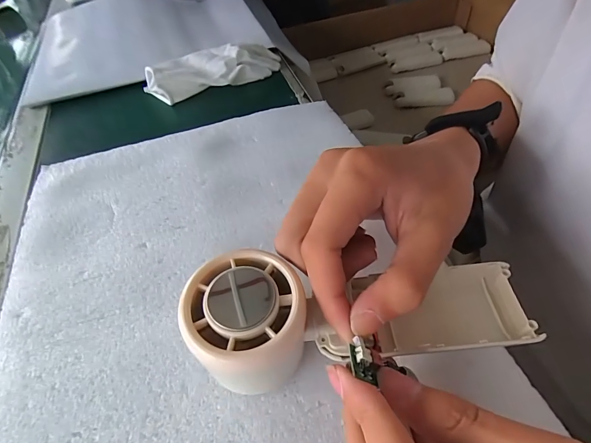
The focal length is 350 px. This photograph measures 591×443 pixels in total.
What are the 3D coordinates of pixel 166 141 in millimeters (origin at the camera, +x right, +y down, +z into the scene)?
(-122, -76, 329)

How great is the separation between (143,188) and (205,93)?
0.183 m

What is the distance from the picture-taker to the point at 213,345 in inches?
5.51

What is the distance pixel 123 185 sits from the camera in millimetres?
291

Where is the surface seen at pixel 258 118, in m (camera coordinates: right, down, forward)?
(-0.037, -0.101, 0.341)

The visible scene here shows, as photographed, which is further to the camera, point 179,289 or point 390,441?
point 179,289

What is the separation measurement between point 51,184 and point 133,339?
0.182m

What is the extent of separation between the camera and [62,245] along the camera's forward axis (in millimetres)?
252

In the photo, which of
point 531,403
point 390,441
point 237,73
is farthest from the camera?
point 237,73

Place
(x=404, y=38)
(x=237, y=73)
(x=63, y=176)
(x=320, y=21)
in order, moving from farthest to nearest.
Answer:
(x=404, y=38)
(x=320, y=21)
(x=237, y=73)
(x=63, y=176)

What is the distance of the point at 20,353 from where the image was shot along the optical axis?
0.199 meters

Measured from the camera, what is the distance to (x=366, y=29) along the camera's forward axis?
2.491 ft

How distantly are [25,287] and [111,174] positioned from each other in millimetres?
115

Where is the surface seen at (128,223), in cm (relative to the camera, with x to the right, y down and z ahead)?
(-12.6, 0.1, 26.2)

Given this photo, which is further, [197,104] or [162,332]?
[197,104]

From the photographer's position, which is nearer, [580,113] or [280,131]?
[580,113]

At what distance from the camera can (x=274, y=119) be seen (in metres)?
0.340

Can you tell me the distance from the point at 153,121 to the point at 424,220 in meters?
0.362

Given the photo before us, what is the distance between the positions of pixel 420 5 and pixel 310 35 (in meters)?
0.260

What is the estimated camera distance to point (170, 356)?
19.0 cm

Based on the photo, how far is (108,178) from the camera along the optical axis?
0.984 feet

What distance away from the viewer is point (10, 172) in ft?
1.161

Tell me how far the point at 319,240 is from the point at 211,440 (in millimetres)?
109
